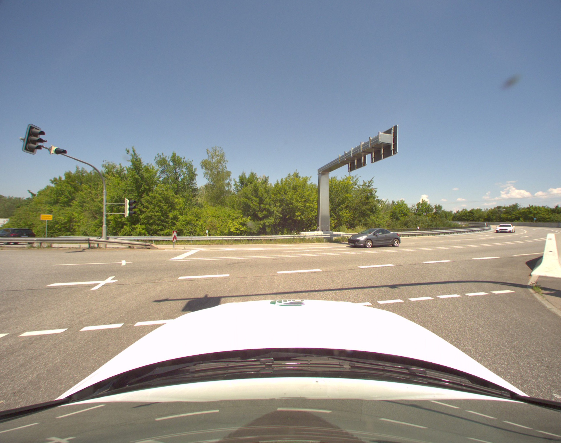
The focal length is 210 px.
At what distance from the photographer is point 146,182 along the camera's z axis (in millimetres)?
24038

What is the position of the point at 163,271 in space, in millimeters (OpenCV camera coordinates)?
(-4059, 1688, 7052)

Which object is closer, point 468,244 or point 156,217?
point 468,244

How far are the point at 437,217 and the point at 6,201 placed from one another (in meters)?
137

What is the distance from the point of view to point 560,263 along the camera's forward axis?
6.55 metres

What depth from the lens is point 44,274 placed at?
667 centimetres

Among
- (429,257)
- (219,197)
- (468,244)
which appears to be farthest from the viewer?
(219,197)

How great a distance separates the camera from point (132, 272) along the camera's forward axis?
6891 millimetres

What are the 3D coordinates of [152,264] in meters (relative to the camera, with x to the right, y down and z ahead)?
(-5.16, 1.73, 8.22)

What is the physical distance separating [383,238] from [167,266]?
13459mm

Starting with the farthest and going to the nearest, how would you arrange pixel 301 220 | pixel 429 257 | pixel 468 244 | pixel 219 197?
pixel 219 197
pixel 301 220
pixel 468 244
pixel 429 257

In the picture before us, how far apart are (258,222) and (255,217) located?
36.0 inches

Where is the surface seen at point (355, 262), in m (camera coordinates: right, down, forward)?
(2.84, 1.66, 8.34)

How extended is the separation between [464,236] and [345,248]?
23.3 meters

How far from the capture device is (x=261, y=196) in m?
22.0

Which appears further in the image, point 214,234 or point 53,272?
point 214,234

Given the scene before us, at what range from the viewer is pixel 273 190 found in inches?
934

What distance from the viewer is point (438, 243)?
17.4m

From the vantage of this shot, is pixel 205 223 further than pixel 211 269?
Yes

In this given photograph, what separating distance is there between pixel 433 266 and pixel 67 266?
13.5 m

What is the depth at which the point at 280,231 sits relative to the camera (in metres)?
25.1

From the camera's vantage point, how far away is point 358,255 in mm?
10506

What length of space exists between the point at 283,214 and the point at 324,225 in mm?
4883
